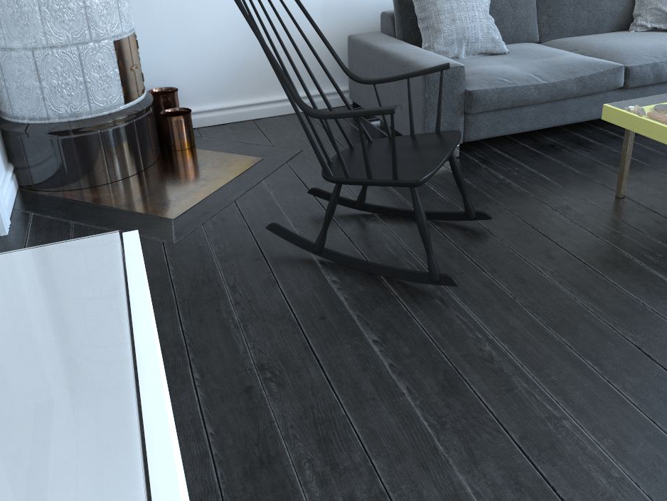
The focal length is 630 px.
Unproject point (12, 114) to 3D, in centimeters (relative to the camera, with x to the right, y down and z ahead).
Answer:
(-150, -63, 288)

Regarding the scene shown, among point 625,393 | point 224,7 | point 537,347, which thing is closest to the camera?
point 625,393

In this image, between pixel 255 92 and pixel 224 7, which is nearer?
pixel 224 7

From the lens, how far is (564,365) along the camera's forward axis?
179 centimetres

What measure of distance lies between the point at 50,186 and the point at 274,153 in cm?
111

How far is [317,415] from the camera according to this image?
5.47 ft

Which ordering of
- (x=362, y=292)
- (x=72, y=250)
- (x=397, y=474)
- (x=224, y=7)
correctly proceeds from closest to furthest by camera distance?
(x=397, y=474), (x=362, y=292), (x=224, y=7), (x=72, y=250)

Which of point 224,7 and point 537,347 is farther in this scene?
point 224,7

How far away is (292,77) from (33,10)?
1.61m

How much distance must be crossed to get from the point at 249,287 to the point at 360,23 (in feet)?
7.51

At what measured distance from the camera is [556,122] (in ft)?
10.6

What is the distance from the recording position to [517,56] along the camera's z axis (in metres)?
3.41

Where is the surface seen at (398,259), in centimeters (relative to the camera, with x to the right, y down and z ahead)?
(24, 3, 232)

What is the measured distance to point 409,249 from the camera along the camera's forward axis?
93.6 inches

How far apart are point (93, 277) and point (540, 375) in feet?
29.6

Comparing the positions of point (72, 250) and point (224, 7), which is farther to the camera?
point (72, 250)

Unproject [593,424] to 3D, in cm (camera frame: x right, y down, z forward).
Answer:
(64, 42, 160)

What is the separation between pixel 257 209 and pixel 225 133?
1.09 metres

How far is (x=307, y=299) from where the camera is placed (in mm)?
2117

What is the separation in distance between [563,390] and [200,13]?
282 centimetres

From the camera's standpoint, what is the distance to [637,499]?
1414 mm

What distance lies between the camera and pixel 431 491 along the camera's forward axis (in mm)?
1457

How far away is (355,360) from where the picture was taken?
1.85 meters
